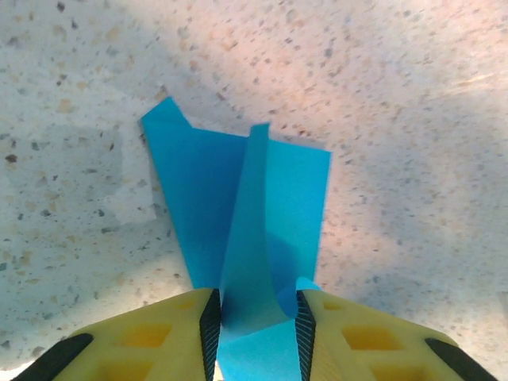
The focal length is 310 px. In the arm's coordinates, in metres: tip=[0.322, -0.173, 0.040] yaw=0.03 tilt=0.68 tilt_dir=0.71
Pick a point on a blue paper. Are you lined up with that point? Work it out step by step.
Blue paper: pixel (246, 196)
Going straight down, the gripper lands at: (258, 303)
Gap right in the image ≈ -0.003 m
Gap up in the image ≈ 0.032 m
Image right, in the arm's axes = (cos(yaw), sin(yaw)) = (cos(0.03), sin(0.03)) = (1.000, 0.030)
Image up, in the arm's axes = (-sin(yaw), cos(yaw)) = (-0.030, 1.000)
Move = gap right · image right + gap up · image up = -0.003 · (1.000, 0.030) + 0.032 · (-0.030, 1.000) = (-0.004, 0.032) m
New position = tip + move = (0.322, -0.173) + (-0.004, 0.032) = (0.318, -0.141) m
Length of the move = √((-0.004)² + 0.032²) = 0.032 m
Lined up (within 0.02 m)? 0.032 ≥ 0.02, so no
